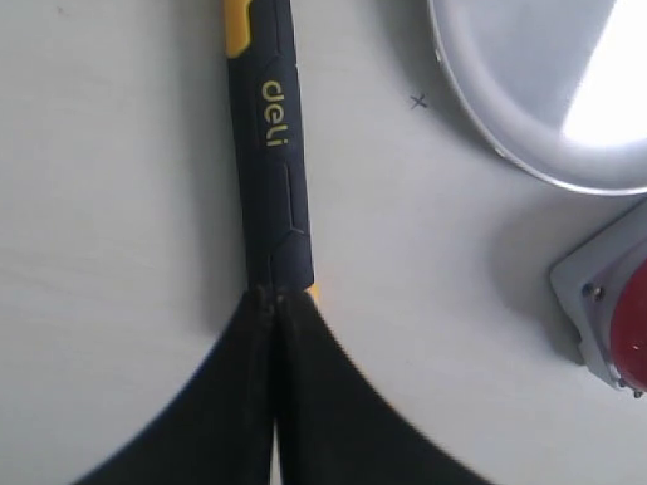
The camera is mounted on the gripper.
pointing at the plate at (550,35): required horizontal and vertical move
Options: right by 5.2 inches / up by 1.1 inches | left by 5.2 inches / down by 1.1 inches | right by 5.2 inches / down by 1.1 inches | left by 5.2 inches / up by 1.1 inches
Answer: right by 5.2 inches / up by 1.1 inches
how far ahead along the gripper direction is the plate at (550,35)
Options: 31.7 inches | 16.0 inches | 4.1 inches | 8.0 inches
Answer: 8.0 inches
fingertips to the handle at (268,125) under 4 inches?
Options: Yes | No
Answer: No
